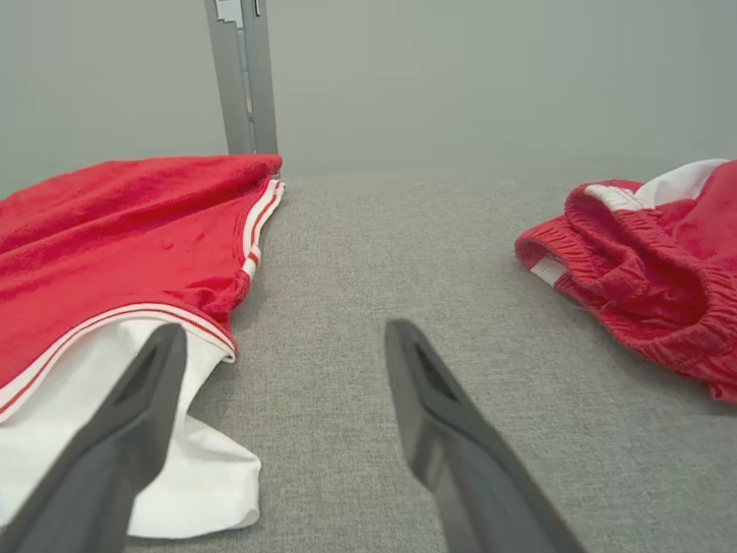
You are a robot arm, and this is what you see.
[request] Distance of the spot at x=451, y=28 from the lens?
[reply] 70.9 cm
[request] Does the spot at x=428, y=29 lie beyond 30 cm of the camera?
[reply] Yes
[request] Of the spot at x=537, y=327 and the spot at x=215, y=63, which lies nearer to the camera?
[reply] The spot at x=537, y=327
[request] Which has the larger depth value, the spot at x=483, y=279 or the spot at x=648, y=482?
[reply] The spot at x=483, y=279
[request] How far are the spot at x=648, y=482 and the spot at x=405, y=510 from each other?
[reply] 9.5 cm
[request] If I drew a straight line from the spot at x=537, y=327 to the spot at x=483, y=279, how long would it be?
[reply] 4.7 cm
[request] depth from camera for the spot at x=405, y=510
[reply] 19.2 cm
